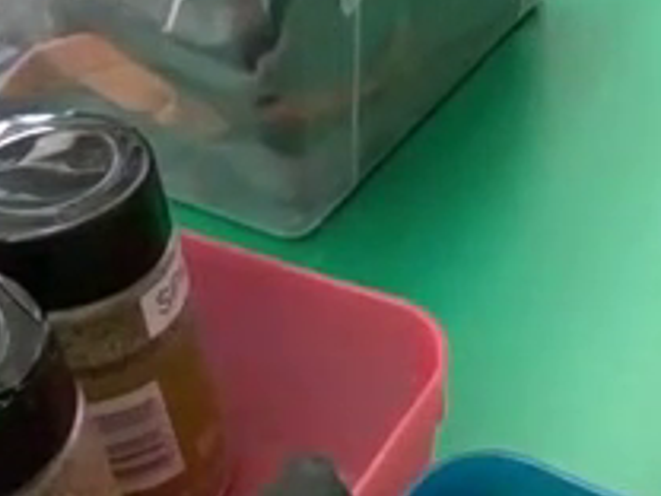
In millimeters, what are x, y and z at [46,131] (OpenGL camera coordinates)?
(-60, 25, -238)

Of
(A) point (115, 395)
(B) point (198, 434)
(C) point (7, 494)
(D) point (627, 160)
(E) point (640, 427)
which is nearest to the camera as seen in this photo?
(C) point (7, 494)

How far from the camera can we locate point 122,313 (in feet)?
0.75

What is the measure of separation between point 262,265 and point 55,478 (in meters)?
0.08

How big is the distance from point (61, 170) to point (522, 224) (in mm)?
189

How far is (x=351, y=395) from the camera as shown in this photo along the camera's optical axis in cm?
26.0

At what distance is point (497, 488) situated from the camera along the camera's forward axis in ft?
0.68

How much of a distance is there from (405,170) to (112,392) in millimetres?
190

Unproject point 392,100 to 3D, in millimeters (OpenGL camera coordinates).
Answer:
(24, 54, -387)

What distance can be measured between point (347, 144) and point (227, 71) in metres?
0.06

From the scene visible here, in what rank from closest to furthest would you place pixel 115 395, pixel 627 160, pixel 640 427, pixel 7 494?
pixel 7 494
pixel 115 395
pixel 640 427
pixel 627 160

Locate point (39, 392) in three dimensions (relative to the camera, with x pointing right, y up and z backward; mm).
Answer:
(-49, -25, -185)

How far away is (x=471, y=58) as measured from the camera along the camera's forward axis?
1.439ft

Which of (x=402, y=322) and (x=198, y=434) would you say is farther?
(x=198, y=434)

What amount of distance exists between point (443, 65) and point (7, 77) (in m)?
0.16

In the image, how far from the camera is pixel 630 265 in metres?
0.35

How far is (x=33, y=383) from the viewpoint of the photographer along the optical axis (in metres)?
0.18

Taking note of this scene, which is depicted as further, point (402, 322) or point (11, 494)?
point (402, 322)

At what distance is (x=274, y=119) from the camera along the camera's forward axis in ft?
1.10

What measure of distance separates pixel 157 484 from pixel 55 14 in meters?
0.17

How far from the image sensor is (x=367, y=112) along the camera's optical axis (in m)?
0.37

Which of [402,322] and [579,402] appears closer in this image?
[402,322]

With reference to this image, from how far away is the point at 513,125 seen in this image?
415 mm
